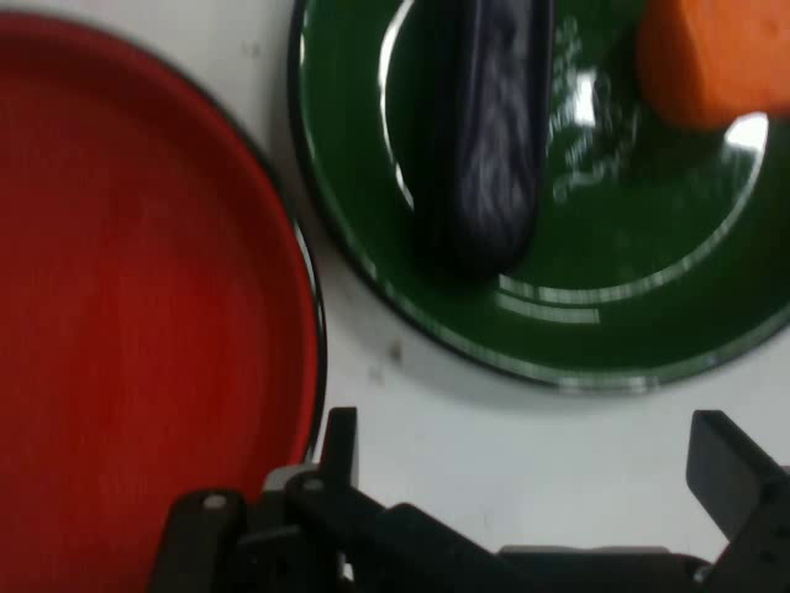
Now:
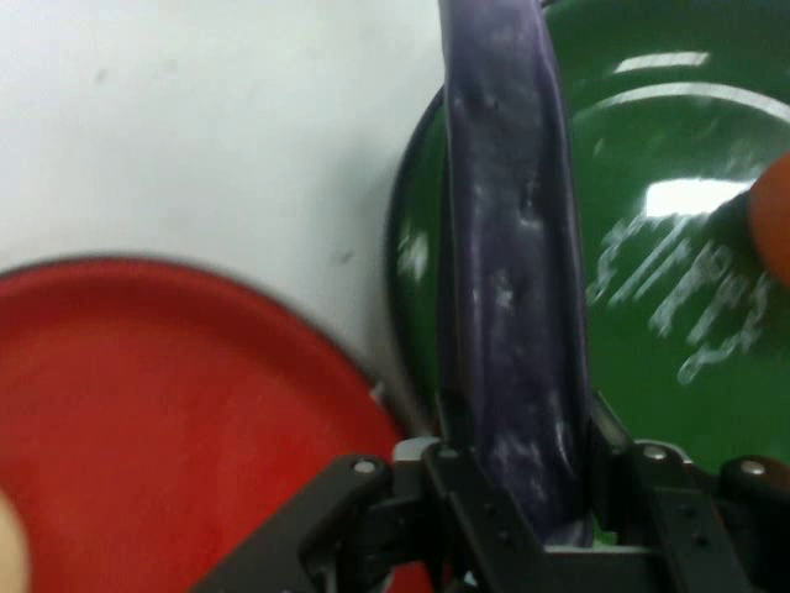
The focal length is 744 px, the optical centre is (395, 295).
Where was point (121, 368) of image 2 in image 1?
[12, 157]
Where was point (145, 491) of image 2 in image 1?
[32, 277]
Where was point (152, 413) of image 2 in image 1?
[42, 203]
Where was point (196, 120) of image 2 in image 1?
out of view
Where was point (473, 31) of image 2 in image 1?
out of view
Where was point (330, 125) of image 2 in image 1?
out of view
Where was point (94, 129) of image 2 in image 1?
out of view
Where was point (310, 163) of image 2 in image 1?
out of view
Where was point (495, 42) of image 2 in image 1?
out of view
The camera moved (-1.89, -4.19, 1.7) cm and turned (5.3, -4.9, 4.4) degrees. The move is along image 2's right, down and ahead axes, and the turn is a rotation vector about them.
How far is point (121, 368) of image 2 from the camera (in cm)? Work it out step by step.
Match in image 1: (12, 157)
Lens distortion: small
Without the rotation = (12, 157) rotated by (-5.3, 4.9, -4.4) degrees = (87, 257)
Shift in y = 257 - 368 = -111 px
Pixels from centre = 257 - 295 = -38 px
Depth = (focal length * move down - pixels from centre * move ahead) / shift = (744 * (-4.19) - (-38) * 1.7) / (-111) = (-3117.36 - (-64.6)) / (-111) = -3052.76 / (-111) = 27.5 cm
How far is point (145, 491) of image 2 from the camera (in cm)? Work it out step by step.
Match in image 1: (32, 277)
Lens distortion: small
Without the rotation = (32, 277) rotated by (-5.3, 4.9, -4.4) degrees = (109, 370)
Shift in y = 370 - 491 = -121 px
Pixels from centre = 370 - 295 = 75 px
Depth = (focal length * move down - pixels from centre * move ahead) / shift = (744 * (-4.19) - 75 * 1.7) / (-121) = (-3117.36 - 127.5) / (-121) = -3244.86 / (-121) = 26.8 cm
